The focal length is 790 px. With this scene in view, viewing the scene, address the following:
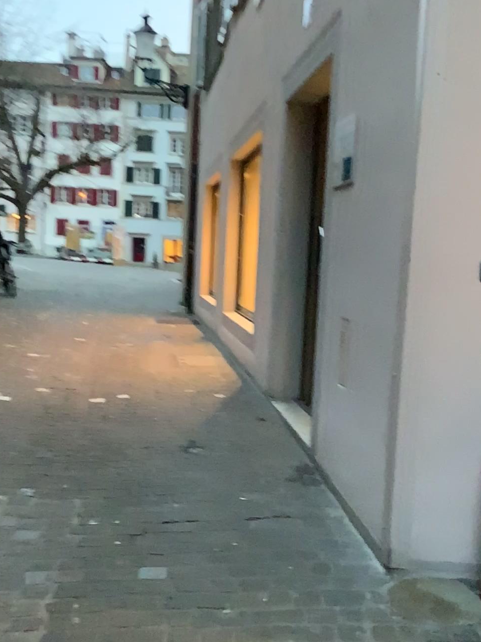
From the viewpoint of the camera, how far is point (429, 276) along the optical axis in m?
2.76

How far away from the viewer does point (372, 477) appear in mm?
2879

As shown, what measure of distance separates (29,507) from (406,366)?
69.0 inches

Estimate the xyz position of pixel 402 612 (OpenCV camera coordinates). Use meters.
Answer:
(0.53, 0.95, 2.57)

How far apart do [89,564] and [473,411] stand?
1497 mm

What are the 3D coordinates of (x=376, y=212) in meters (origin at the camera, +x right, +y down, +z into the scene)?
(0.53, -0.42, 3.05)

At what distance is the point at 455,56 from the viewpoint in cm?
270

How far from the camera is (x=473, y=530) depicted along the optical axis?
2819 millimetres

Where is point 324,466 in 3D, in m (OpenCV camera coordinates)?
(0.42, 0.73, 3.93)

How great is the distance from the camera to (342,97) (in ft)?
12.7

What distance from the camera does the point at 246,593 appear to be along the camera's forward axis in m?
2.68

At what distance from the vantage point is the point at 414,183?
2.70m

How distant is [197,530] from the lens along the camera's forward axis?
3217mm

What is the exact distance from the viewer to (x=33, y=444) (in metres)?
4.34
